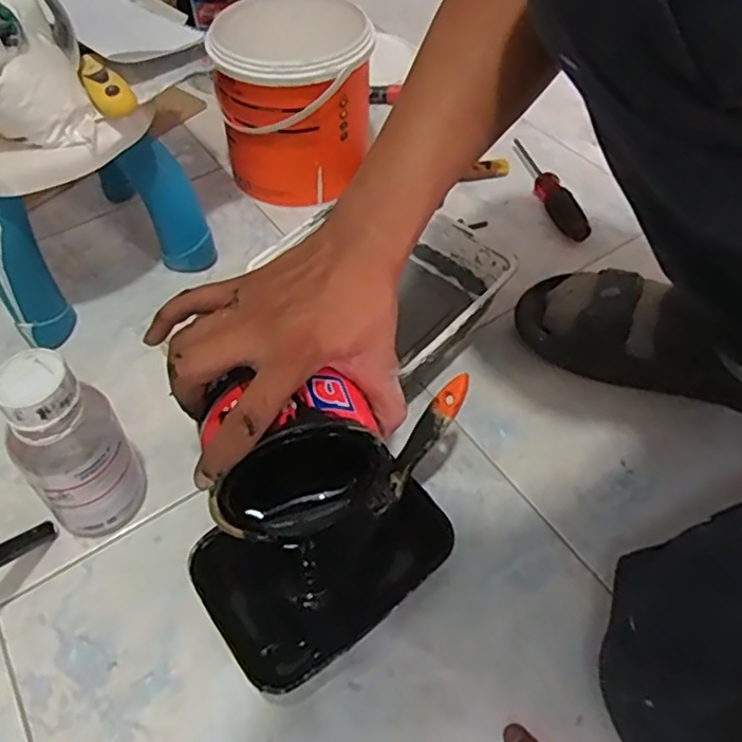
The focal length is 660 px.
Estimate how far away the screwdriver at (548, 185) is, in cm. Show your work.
Edges: (513, 140), (585, 240)
True size across the line of sight ≈ 14.8 cm
Apparent size = sqrt((585 - 513)^2 + (240 - 140)^2) = 123 px
Distance = focal length * true size / apparent size = 660 * 14.8 / 123 = 79.4 cm
